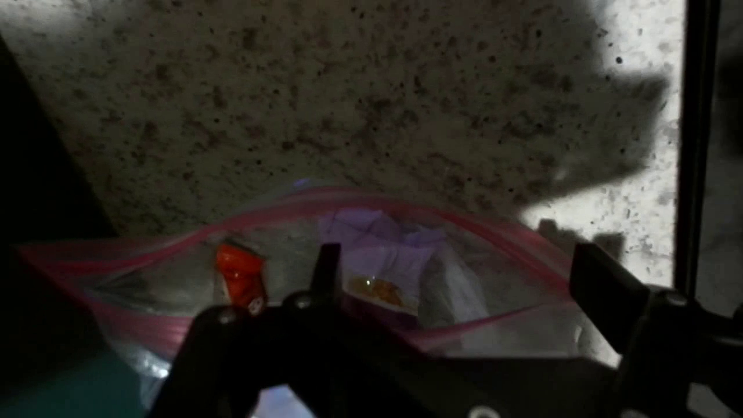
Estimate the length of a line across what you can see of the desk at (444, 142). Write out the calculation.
True size: about 28.2 cm
Edges: (64, 142), (678, 142)
Size in the image = 678 - 64 = 614 px
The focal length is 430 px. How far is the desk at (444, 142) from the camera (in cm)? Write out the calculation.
Depth = focal length * true size / size in the image = 430 * 28.2 / 614 = 19.7 cm
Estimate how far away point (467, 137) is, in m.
0.185
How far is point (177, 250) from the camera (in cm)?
23.2
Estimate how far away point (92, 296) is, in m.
0.219
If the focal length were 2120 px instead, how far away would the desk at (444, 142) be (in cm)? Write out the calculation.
Depth = focal length * true size / size in the image = 2120 * 28.2 / 614 = 97.4 cm
